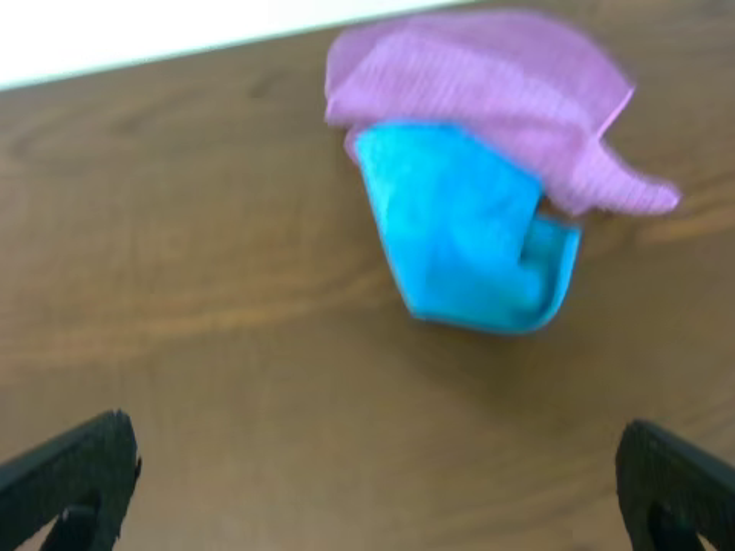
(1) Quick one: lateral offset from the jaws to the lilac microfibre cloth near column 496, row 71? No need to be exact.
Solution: Right 0.09 meters
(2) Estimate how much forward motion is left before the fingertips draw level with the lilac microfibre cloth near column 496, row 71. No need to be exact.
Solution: 0.33 meters
